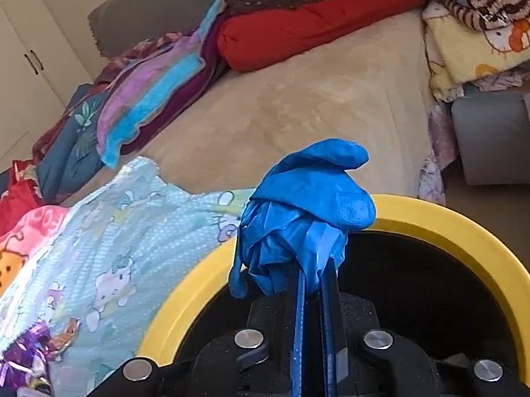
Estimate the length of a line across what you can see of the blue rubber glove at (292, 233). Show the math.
Real size ~ 6.3 cm
Opposite edges: (256, 282), (359, 145)
Apparent size = sqrt((359 - 256)**2 + (282 - 145)**2) = 171 px
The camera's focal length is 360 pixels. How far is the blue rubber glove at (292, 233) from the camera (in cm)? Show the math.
Depth = focal length * real size / apparent size = 360 * 6.3 / 171 = 13.3 cm
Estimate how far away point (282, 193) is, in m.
0.129
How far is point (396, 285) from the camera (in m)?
0.266
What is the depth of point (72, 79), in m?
2.532
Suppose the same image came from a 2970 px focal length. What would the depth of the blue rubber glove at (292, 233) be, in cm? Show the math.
Depth = focal length * real size / apparent size = 2970 * 6.3 / 171 = 109.4 cm
